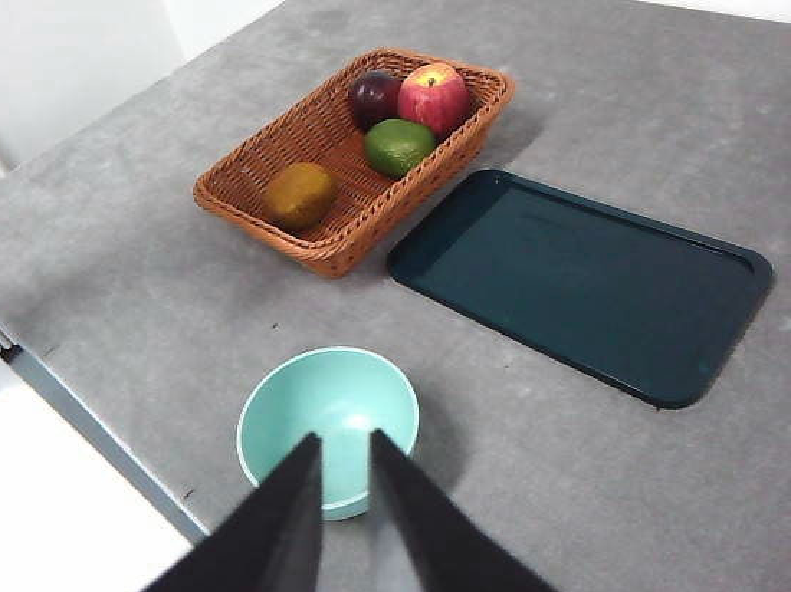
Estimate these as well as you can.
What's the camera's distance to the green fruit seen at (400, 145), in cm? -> about 59.8 cm
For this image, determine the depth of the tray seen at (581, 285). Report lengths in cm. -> about 51.5 cm
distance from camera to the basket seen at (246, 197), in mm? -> about 648 mm
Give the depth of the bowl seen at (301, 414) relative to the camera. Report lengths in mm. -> about 464 mm
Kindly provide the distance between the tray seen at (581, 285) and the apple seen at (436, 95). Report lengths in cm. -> about 22.9 cm
